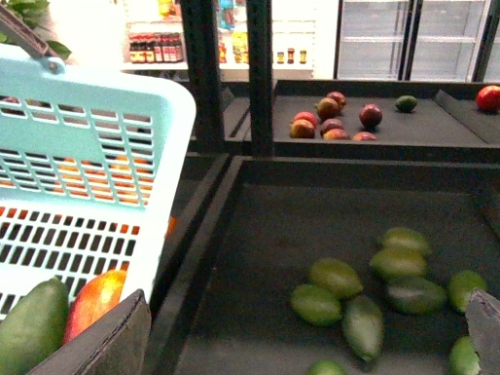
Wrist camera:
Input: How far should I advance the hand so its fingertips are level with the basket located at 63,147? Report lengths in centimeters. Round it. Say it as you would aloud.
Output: Twenty-nine centimetres.
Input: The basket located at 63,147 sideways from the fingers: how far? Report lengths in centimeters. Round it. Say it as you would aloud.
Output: Twenty-one centimetres to the left.
